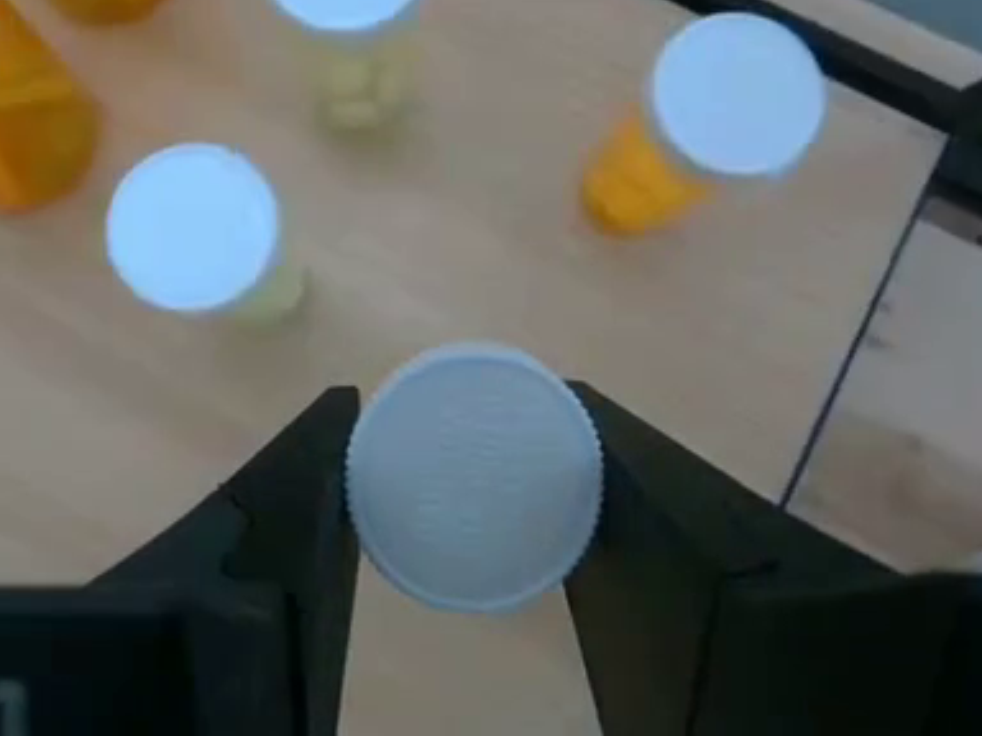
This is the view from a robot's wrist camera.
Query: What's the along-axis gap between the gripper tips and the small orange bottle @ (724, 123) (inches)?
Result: 1.1 inches forward.
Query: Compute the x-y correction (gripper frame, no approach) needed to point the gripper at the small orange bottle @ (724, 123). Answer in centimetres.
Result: The gripper should go 4.2 centimetres right and 3.4 centimetres up.
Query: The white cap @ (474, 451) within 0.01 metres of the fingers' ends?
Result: No
